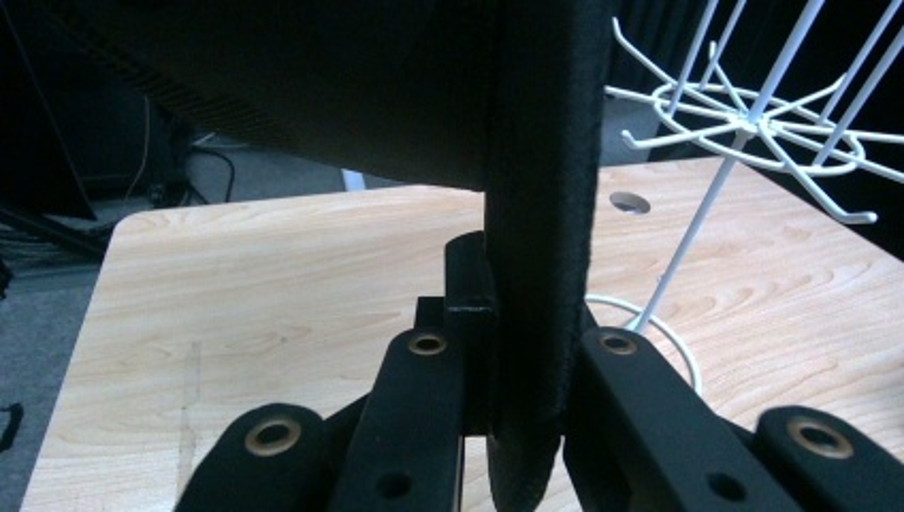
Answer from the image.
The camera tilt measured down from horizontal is 40 deg.
